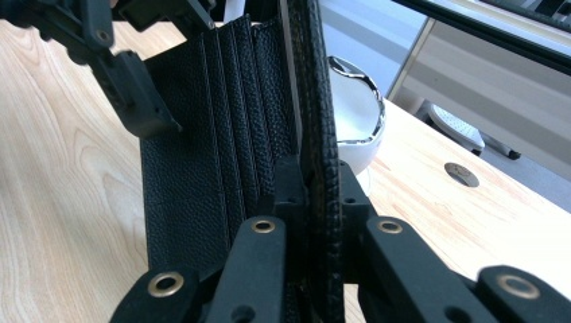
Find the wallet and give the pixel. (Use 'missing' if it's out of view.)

321,121

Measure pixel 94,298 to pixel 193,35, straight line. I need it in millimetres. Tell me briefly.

Estimated: 176mm.

